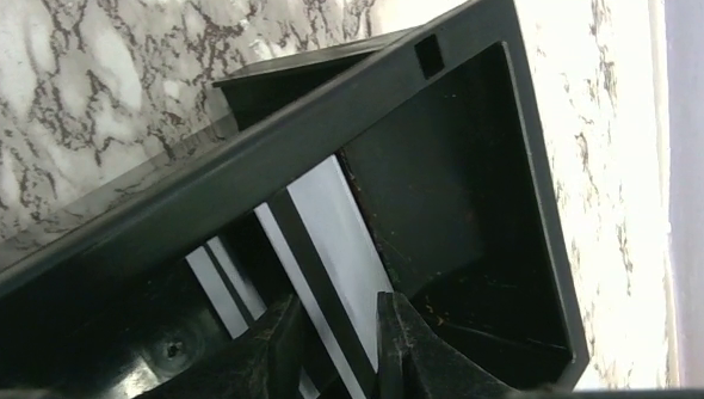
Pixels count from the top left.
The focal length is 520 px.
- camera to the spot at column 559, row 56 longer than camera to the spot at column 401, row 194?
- Yes.
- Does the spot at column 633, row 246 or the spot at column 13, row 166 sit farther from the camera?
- The spot at column 633, row 246.
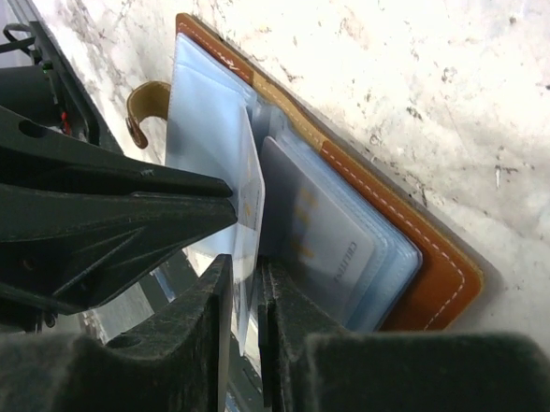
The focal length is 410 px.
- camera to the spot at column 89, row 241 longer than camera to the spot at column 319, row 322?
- Yes.
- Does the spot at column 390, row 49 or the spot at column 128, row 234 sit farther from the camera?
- The spot at column 128, row 234.
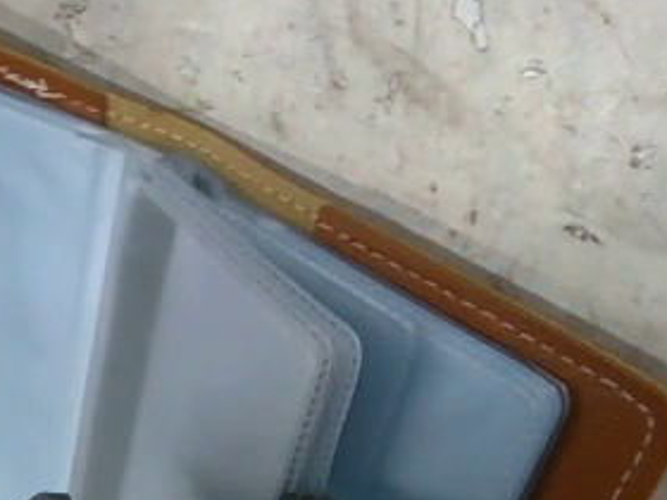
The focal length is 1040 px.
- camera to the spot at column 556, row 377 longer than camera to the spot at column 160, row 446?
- No.
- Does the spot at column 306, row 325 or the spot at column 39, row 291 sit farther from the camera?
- The spot at column 39, row 291.
